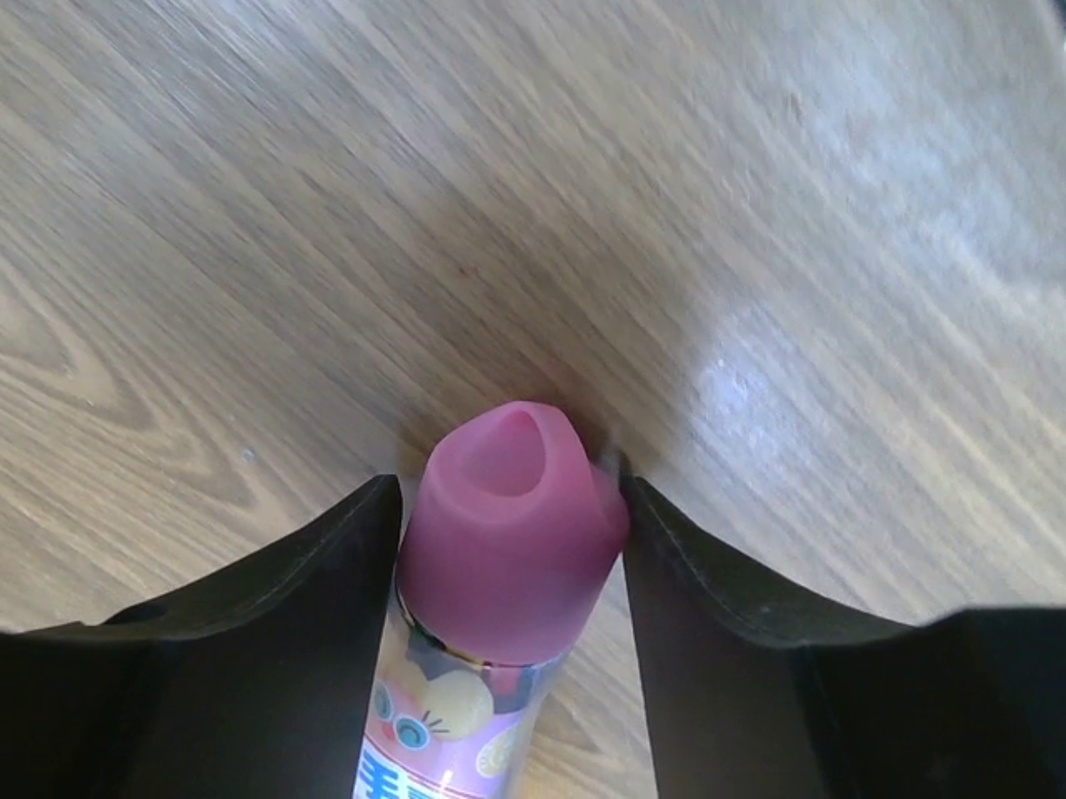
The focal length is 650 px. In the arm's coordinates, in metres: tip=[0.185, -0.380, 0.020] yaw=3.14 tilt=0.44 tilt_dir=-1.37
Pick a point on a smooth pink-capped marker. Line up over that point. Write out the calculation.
Smooth pink-capped marker: at (500, 565)
Where the gripper would land: (509, 489)
Gap right in the picture ≈ 0.002 m
Gap up in the picture ≈ 0.002 m
Picture right, in the arm's axes = (cos(yaw), sin(yaw)) = (cos(3.14), sin(3.14)) = (-1.000, 0.002)
Picture up, in the arm's axes = (-sin(yaw), cos(yaw)) = (-0.002, -1.000)
Move = gap right · picture right + gap up · picture up = 0.002 · (-1.000, 0.002) + 0.002 · (-0.002, -1.000) = (-0.002, -0.002) m
Target = tip + move = (0.185, -0.380) + (-0.002, -0.002) = (0.183, -0.382) m
Distance to move = √((-0.002)² + (-0.002)²) = 0.003 m
Lined up already (within 0.02 m)? 0.003 < 0.02, so yes
